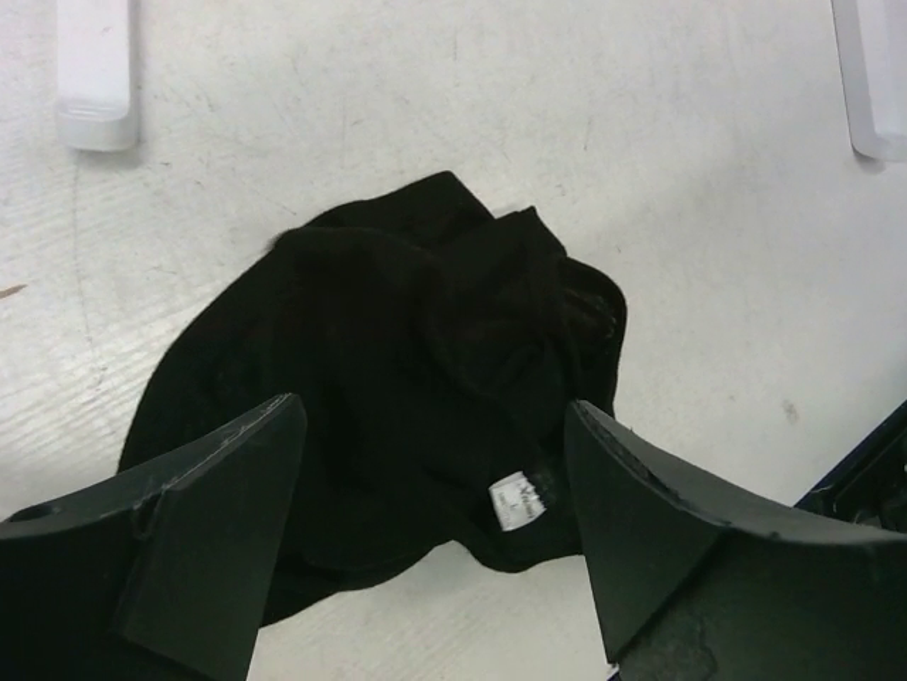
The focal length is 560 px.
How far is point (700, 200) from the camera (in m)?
0.386
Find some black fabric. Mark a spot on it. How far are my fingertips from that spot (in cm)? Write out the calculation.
Where the fingertips would meet: pixel (431, 411), depth: about 14.9 cm
Black fabric: pixel (435, 329), depth: about 28.2 cm
Ahead = object depth - fingertip depth = 28.2 - 14.9 = 13.3 cm
Right of the fingertips: about -0.2 cm
Down from the fingertips: about -2.6 cm
Distance = sqrt(ahead^2 + right^2 + down^2) = sqrt(13.3^2 + (-0.2)^2 + (-2.6)^2) = 13.6 cm
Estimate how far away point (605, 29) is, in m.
0.371
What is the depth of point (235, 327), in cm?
27.4
